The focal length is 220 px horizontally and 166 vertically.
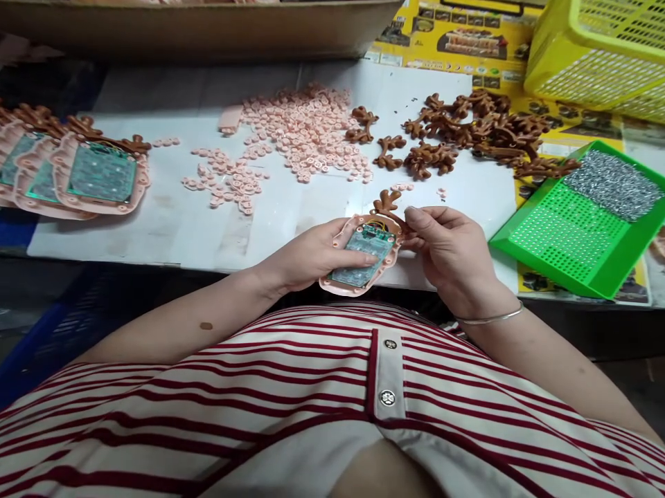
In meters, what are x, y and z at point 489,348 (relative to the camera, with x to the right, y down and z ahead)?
(0.149, 0.125, 0.207)

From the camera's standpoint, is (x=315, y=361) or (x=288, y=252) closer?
(x=315, y=361)

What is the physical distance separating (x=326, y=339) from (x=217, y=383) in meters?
0.083

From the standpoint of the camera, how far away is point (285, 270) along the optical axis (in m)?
0.195

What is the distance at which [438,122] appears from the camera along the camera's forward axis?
0.296m

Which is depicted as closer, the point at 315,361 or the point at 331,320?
the point at 315,361

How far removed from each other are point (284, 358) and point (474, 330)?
18.1cm

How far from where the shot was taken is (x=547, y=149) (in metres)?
0.327

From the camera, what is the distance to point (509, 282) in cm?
28.3

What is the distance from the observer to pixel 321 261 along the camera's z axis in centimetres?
19.1

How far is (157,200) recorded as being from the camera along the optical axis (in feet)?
0.912

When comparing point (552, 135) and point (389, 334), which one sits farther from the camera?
point (552, 135)

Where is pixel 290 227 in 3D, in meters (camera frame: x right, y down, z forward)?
(-0.053, -0.036, 0.281)

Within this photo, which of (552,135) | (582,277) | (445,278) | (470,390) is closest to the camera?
(470,390)

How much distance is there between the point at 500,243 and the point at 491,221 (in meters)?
0.042

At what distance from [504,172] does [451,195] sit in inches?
4.10

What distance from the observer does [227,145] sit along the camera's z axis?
0.970 feet

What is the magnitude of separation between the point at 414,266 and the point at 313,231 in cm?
14.8

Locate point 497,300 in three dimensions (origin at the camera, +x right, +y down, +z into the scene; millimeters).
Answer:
(148, 61, 193)

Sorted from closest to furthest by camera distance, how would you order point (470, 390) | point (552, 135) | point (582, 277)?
point (470, 390) → point (582, 277) → point (552, 135)

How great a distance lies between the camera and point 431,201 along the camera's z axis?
29.4 cm

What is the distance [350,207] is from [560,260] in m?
0.291

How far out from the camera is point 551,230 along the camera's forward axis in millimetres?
289
